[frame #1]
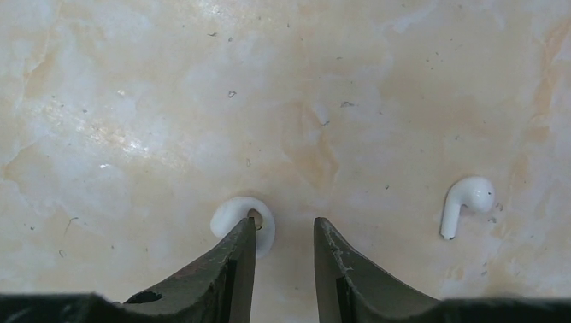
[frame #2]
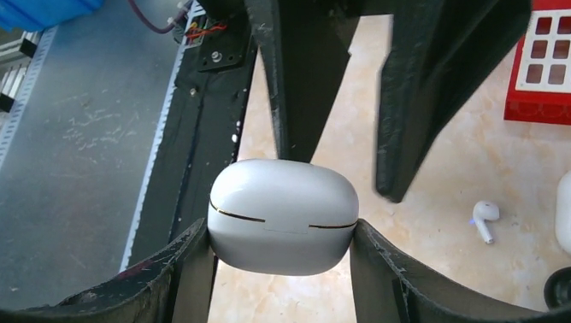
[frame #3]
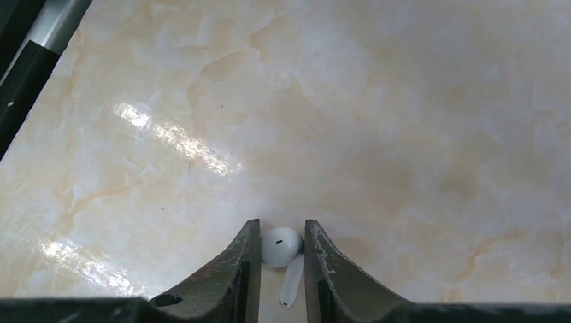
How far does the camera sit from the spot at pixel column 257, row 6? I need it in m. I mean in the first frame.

0.140

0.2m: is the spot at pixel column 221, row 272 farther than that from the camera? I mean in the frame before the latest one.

Yes.

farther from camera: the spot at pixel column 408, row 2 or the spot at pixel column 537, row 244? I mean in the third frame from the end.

spot at pixel column 537, row 244

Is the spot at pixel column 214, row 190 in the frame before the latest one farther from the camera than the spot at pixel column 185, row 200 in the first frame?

No.

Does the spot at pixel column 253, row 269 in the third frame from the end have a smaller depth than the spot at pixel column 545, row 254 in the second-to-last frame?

Yes.

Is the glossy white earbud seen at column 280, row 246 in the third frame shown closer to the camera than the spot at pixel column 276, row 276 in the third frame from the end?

Yes.

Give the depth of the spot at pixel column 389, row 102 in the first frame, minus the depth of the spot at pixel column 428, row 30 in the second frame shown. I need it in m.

0.058

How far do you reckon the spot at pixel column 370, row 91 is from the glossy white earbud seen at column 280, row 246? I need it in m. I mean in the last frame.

0.073

